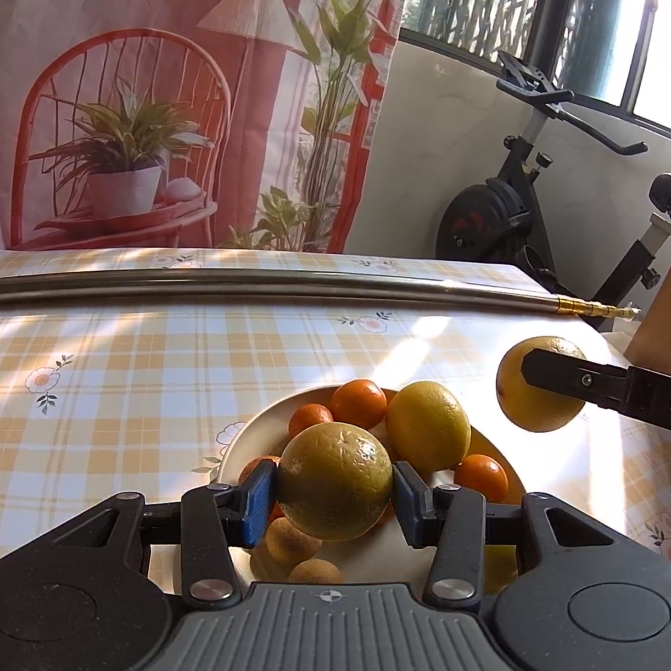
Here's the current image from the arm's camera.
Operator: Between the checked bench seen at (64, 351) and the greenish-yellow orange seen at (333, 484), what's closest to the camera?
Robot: The greenish-yellow orange
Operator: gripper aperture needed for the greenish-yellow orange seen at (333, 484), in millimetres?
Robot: 38 millimetres
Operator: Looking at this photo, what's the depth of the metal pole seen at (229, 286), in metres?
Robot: 0.404 metres
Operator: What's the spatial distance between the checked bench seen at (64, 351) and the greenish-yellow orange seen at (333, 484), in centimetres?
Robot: 29.4 centimetres
